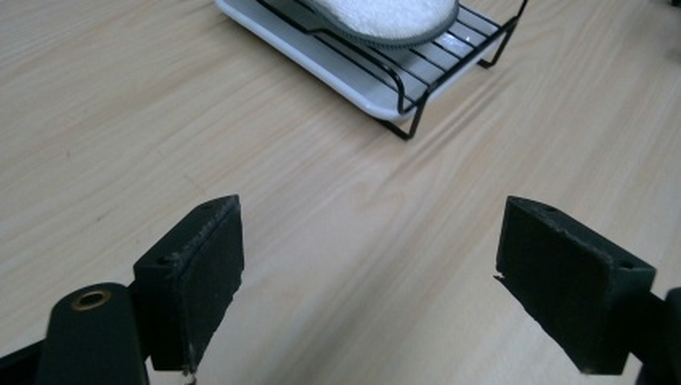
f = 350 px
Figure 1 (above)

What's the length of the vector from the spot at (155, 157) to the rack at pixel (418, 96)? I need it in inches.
6.4
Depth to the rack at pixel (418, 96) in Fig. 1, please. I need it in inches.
8.5
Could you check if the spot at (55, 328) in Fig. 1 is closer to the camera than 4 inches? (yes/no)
yes
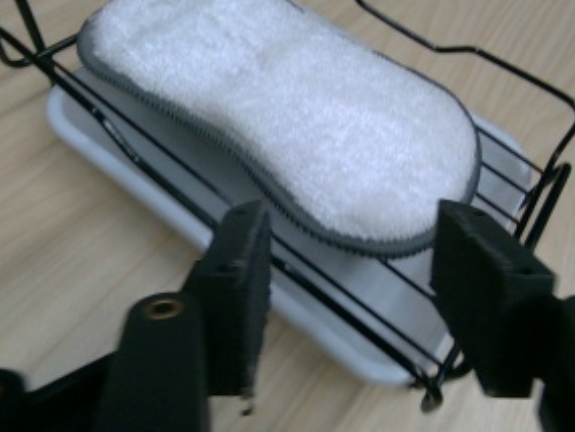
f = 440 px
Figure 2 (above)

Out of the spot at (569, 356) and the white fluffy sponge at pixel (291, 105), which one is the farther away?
white fluffy sponge at pixel (291, 105)
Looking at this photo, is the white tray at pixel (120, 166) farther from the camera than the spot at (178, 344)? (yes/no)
yes
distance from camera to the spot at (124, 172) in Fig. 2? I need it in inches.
6.7
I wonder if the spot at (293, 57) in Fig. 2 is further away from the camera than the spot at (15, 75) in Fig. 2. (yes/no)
no
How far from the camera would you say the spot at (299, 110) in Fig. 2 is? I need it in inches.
6.2
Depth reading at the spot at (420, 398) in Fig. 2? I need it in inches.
6.5
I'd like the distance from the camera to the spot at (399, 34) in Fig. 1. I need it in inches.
8.2
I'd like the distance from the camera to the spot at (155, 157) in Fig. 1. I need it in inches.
8.1
